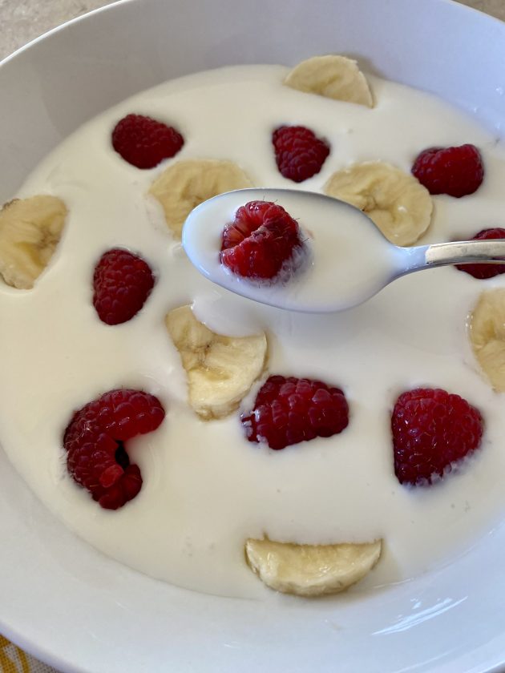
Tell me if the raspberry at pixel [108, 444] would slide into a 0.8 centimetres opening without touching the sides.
Nope.
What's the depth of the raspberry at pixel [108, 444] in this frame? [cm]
Approx. 23.2 centimetres.
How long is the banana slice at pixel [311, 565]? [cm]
Approx. 2.8 centimetres.
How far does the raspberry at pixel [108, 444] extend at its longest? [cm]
Approx. 2.6 centimetres.
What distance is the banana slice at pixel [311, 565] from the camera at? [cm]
Approx. 22.7 centimetres.
